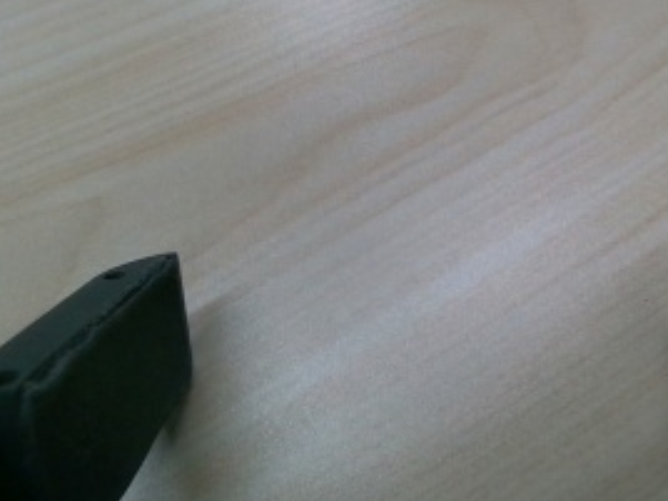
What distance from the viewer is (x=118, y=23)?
14.7 centimetres

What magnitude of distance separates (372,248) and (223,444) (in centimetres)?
4.7

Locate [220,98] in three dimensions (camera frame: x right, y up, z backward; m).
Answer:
(-0.027, 0.037, -0.133)

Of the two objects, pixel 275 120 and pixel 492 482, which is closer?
pixel 492 482

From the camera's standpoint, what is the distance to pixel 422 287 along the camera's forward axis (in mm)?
109

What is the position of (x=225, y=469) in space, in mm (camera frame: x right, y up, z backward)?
(-19, -39, -99)

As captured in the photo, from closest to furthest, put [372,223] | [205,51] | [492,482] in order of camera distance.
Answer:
[492,482] < [372,223] < [205,51]

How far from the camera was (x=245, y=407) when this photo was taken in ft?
0.339

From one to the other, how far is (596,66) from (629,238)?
0.047 metres

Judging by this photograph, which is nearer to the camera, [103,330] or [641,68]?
[103,330]

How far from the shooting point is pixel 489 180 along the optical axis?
11.7cm

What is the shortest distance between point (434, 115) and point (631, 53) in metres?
0.054

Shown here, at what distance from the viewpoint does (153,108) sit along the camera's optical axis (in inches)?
5.28

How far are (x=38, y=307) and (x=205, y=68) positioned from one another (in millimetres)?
67

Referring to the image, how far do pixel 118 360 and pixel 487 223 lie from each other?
2.96 inches

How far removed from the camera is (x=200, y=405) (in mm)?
104

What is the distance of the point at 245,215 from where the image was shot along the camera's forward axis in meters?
0.120

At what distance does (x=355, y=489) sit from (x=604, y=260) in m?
0.066

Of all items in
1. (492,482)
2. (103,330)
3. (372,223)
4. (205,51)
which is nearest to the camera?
(103,330)

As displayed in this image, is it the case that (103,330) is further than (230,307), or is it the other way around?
(230,307)

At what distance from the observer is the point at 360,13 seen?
141 millimetres

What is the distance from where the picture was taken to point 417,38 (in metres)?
0.136

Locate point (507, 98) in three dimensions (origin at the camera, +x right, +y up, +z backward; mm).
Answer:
(42, 36, -125)
